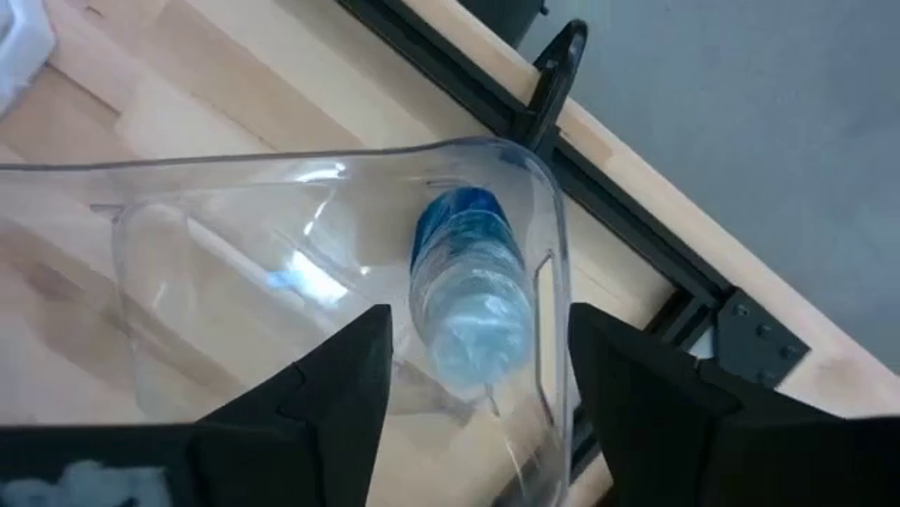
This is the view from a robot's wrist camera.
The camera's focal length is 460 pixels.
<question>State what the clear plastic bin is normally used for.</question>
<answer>holding or storing items</answer>
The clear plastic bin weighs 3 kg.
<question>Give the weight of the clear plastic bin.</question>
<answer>3 kg</answer>
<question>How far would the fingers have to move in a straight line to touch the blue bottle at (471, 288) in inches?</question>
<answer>~0.4 inches.</answer>
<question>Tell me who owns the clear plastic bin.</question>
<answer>I can't tell from the photo who owns the bin.</answer>
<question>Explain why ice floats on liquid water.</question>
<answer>Ice floats because it is less dense than liquid water.</answer>
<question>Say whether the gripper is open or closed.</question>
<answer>The gripper is open.</answer>
